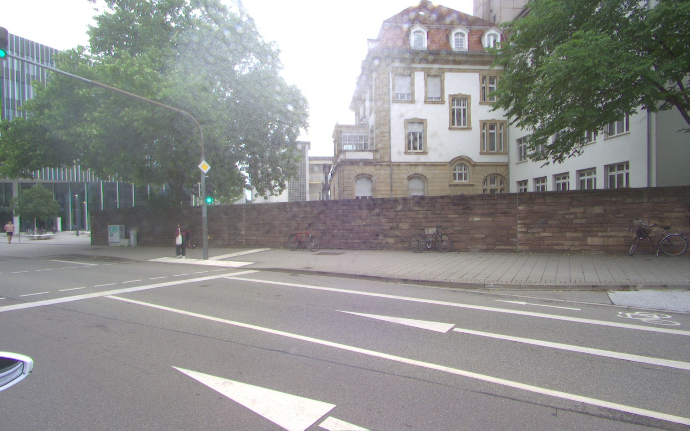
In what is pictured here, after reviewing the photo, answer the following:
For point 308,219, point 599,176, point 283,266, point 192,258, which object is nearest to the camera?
point 283,266

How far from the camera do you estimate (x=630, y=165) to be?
64.2 feet

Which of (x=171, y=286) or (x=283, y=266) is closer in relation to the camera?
(x=171, y=286)

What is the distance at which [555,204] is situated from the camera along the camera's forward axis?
1307cm

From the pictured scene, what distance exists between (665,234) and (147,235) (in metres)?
25.3

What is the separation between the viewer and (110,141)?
1700 cm

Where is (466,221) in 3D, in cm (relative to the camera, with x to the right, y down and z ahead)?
(490, -1, 1424)

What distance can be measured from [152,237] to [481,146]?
2701cm

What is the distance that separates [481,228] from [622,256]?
4.60m

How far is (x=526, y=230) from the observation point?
44.2 ft

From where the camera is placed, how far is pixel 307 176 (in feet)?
179

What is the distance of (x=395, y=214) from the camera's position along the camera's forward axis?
15416 mm

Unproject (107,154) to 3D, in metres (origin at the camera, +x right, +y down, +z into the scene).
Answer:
(-12.44, -3.41, 18.48)

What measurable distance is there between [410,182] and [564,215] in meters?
18.8

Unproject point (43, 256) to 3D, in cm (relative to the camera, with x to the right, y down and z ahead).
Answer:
(-1519, 166, 1776)

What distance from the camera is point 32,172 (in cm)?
1808

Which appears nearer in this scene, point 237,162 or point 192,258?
point 192,258

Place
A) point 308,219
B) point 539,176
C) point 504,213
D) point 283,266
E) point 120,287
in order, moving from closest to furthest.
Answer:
point 120,287 → point 283,266 → point 504,213 → point 308,219 → point 539,176

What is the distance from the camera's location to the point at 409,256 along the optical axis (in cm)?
1336

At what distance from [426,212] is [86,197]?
211ft

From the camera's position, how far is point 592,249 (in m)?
12.7

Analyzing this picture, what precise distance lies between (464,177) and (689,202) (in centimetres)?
2018
